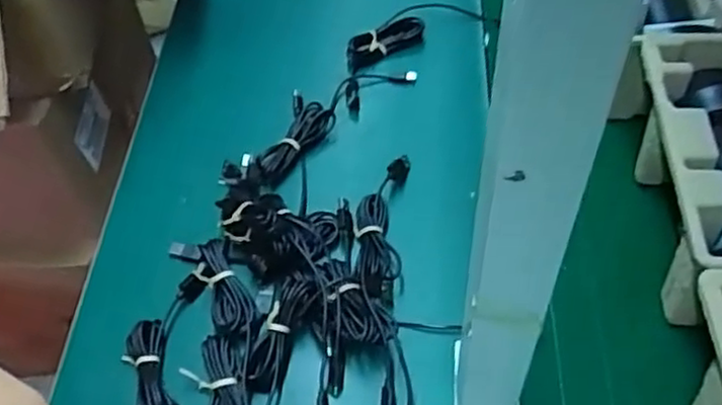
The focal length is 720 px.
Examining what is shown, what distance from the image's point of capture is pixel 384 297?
1.873 feet

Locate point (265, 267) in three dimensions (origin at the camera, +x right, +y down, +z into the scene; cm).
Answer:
(-7.7, 5.3, 58.0)

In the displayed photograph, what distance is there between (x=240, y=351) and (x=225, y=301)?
0.044 meters

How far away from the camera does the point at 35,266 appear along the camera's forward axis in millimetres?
967

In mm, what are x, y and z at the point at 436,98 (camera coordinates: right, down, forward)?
(75, -103, 714)

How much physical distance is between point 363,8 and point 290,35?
123 mm

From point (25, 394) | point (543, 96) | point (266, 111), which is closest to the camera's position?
point (543, 96)

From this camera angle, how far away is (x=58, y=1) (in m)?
0.746

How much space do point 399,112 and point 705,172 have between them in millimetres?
299

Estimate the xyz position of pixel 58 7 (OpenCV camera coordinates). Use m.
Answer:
(-0.312, -0.201, 0.745)

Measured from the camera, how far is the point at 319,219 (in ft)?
2.022

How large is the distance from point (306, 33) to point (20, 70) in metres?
0.442

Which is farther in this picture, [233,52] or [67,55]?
[233,52]

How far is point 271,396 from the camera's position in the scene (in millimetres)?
529

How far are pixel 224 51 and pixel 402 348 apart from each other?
2.324 ft

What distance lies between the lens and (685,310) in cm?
53.6

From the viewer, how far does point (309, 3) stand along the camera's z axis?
1.079 metres

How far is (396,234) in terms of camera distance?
0.655 meters

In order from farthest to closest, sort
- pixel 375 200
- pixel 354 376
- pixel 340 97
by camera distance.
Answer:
pixel 340 97 → pixel 375 200 → pixel 354 376

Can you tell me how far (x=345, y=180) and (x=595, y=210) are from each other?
276 mm

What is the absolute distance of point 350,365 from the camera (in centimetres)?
55.5

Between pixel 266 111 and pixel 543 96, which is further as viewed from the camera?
pixel 266 111
